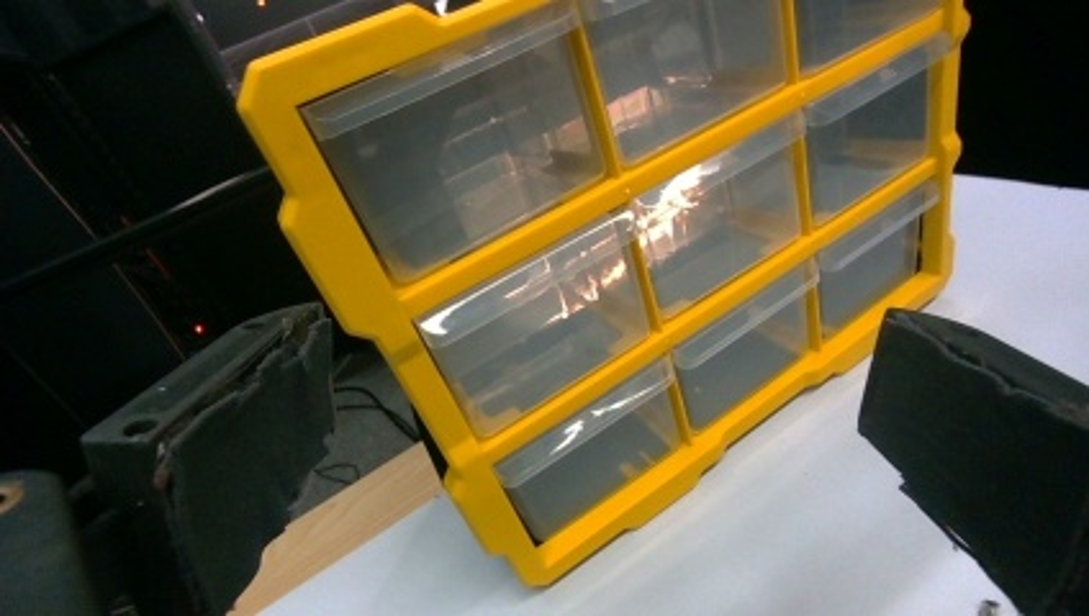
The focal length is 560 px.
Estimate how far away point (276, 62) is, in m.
0.18
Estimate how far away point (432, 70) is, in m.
0.21
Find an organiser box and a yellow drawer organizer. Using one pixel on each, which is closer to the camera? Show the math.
Organiser box: at (455, 139), depth ≈ 23.3 cm
Yellow drawer organizer: at (615, 214), depth ≈ 27.2 cm
Compare the depths: 23.3 < 27.2
Answer: organiser box
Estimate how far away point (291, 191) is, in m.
0.20
